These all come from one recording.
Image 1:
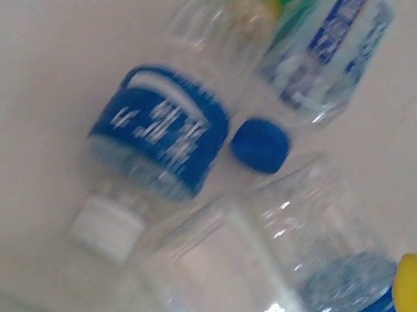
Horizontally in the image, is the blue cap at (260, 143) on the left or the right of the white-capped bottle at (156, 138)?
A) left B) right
B)
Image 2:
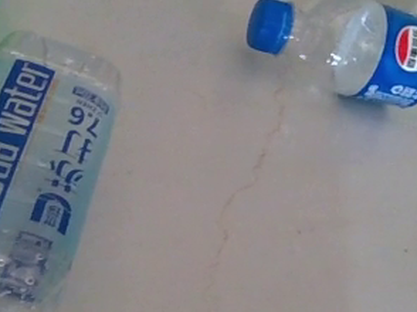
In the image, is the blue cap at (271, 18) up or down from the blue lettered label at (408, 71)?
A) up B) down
A)
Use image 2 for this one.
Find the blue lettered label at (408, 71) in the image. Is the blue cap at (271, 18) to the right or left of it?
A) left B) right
A)
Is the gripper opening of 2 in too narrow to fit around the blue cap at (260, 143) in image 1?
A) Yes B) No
B)
